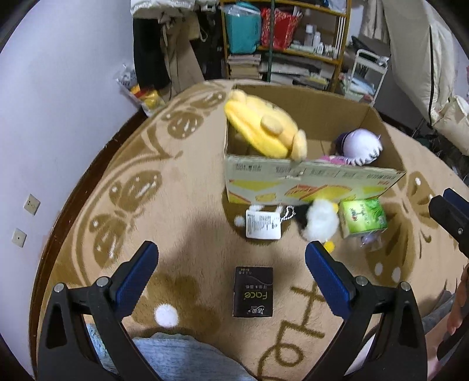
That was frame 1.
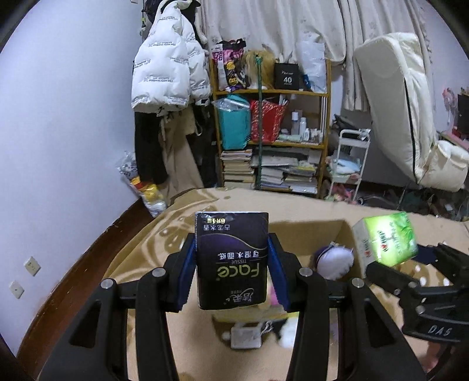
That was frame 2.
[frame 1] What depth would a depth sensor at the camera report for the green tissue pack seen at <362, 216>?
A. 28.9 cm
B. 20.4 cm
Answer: B
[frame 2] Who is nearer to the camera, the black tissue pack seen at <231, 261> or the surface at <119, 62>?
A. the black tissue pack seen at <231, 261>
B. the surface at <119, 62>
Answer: A
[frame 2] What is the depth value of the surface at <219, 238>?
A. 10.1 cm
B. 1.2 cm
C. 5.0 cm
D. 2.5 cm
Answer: A
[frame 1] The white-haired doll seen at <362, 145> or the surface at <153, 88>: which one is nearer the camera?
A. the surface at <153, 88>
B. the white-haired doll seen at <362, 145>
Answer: B
